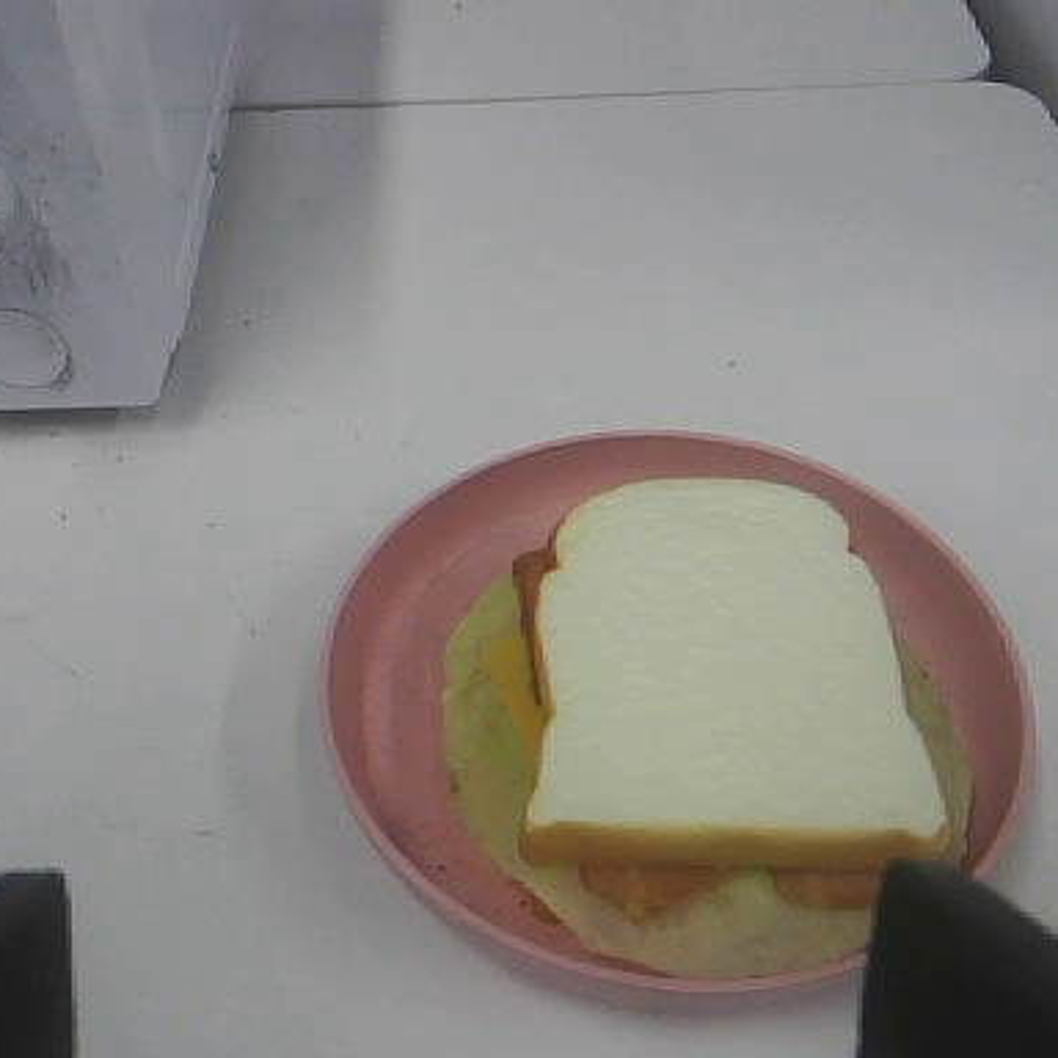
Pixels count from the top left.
Is the 0.2 m finger gap wide enough to fit the white-bread sandwich? (Y/N)
Answer: Y.
Which way along the image's horizontal axis does the pink plate at (417, 585) need to go to meet the white-bread sandwich? Reply with left or right.
Answer: right
